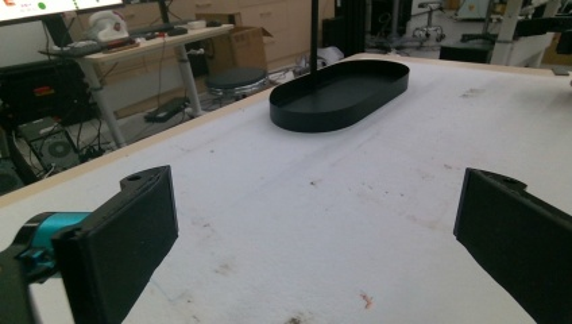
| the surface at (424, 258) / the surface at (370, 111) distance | 26.7 centimetres. |
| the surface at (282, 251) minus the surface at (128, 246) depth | 16.9 centimetres. |
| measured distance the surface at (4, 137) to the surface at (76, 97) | 103.3 centimetres. |
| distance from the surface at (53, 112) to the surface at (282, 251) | 269.7 centimetres. |
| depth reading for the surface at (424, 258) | 21.8 centimetres. |
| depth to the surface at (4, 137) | 134.7 centimetres. |
